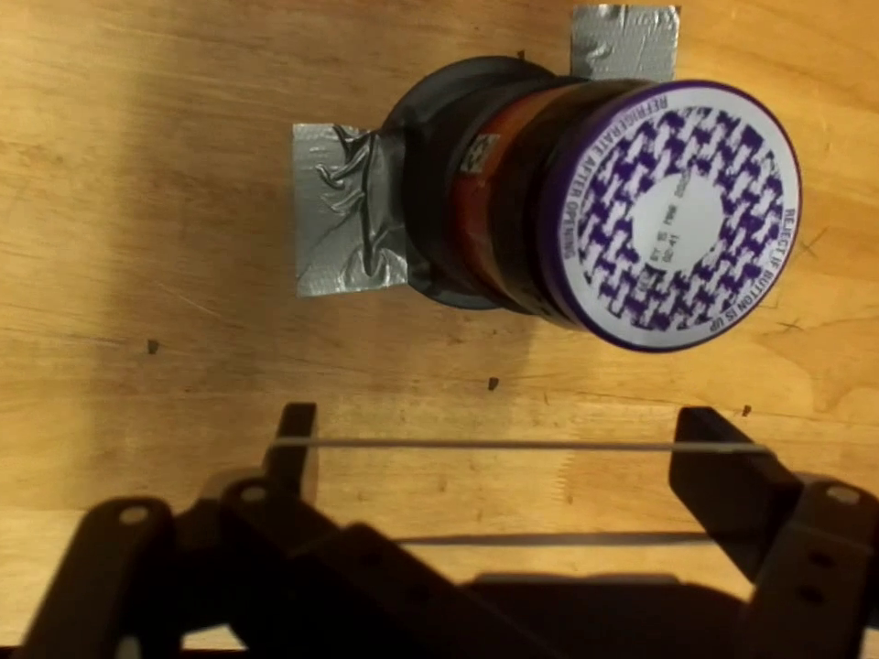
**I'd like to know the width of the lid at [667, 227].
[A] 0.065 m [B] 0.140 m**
A

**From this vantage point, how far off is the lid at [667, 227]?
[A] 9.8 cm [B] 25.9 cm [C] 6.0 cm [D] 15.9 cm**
D

